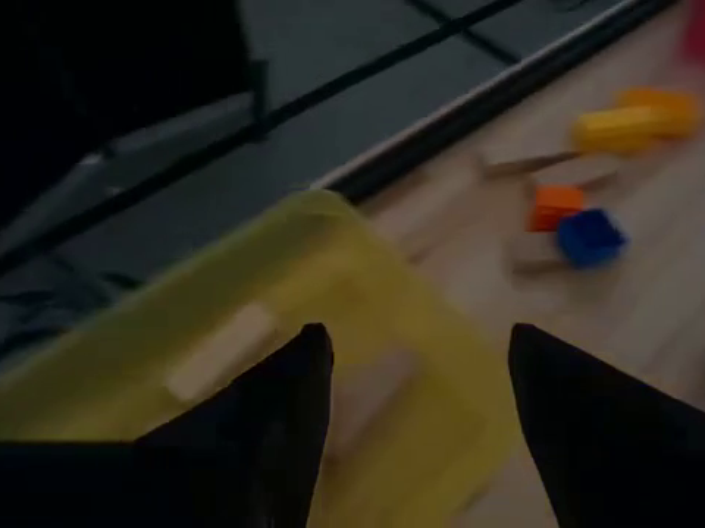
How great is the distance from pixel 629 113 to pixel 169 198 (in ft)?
4.608

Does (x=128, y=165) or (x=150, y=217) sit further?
(x=128, y=165)

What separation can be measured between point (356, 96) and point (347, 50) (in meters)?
0.285

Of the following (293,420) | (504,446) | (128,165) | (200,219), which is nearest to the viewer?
(293,420)

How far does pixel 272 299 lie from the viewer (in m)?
0.321

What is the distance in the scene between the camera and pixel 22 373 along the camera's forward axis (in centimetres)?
24.7

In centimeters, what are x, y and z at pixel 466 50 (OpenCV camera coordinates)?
(45.4, -85.1, 186.8)

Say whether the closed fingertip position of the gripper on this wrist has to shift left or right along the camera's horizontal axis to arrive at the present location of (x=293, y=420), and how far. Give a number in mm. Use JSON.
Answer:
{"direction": "left", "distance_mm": 26}

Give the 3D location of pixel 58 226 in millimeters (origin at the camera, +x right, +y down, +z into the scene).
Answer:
(-880, -112, 1475)

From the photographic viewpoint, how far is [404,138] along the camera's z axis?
388mm

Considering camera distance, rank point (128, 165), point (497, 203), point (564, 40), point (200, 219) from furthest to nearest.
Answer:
1. point (128, 165)
2. point (200, 219)
3. point (564, 40)
4. point (497, 203)

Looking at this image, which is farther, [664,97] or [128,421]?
[664,97]

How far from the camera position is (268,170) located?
5.140 feet

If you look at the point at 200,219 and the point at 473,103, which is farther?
the point at 200,219

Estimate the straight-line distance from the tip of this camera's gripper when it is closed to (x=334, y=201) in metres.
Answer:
0.193

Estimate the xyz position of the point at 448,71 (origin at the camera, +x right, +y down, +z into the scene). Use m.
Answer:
(0.369, -0.740, 1.803)

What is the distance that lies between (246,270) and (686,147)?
1.243ft

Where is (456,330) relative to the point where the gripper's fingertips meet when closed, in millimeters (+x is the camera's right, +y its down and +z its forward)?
(51, 24, 200)

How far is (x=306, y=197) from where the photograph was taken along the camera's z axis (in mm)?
294

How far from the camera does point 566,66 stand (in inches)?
17.51

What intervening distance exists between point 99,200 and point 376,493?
153.1 cm

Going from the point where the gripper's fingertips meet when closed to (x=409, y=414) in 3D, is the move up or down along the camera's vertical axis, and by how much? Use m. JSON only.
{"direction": "down", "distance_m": 0.069}

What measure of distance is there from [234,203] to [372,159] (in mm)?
1192

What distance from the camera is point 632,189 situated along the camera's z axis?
367 mm

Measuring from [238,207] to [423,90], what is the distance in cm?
81.2

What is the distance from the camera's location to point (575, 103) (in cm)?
42.5

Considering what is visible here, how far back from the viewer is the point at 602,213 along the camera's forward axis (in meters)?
0.308
